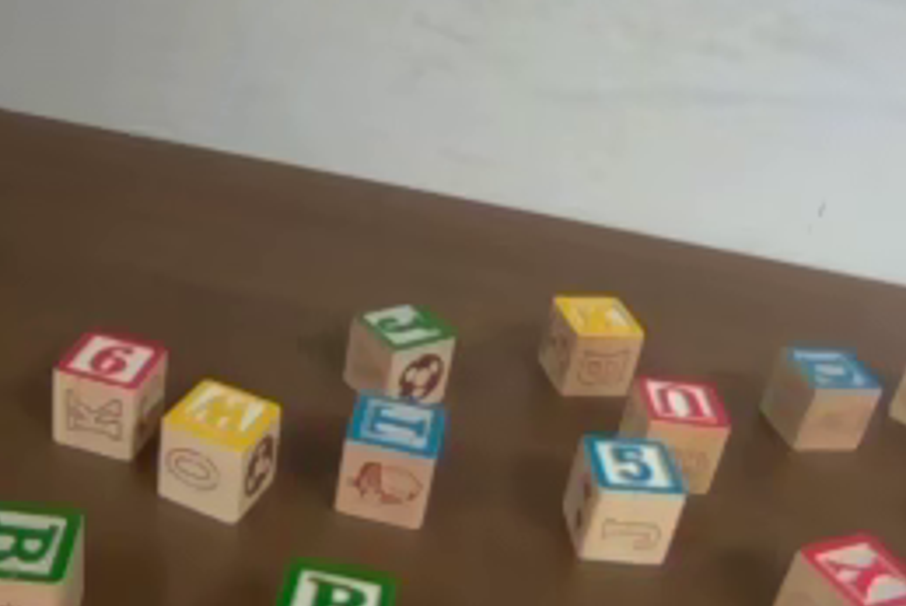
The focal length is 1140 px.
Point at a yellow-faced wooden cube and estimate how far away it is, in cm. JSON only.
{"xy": [225, 425], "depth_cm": 36.6}
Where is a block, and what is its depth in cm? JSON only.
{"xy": [855, 600], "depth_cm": 33.1}
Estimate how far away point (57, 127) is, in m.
0.64
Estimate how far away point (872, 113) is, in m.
0.57
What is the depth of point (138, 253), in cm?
52.1
